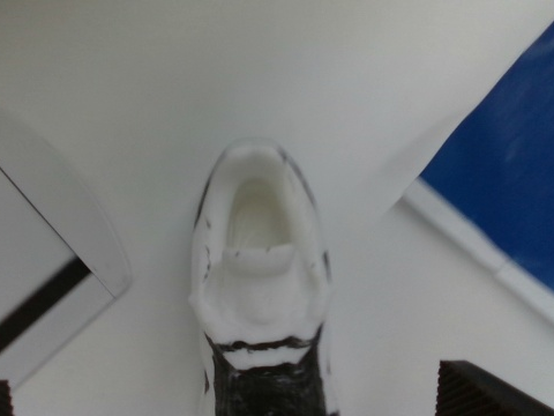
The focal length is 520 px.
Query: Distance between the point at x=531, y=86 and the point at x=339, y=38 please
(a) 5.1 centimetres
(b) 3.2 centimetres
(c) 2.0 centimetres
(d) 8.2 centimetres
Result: d
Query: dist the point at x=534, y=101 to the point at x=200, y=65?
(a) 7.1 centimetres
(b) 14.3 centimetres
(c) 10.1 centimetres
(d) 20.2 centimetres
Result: b
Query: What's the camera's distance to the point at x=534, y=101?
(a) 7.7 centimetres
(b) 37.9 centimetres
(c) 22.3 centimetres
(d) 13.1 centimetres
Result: c
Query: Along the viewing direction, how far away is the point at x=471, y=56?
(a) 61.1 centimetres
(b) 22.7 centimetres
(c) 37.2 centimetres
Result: b
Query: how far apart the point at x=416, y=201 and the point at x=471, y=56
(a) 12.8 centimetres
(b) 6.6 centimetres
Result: b
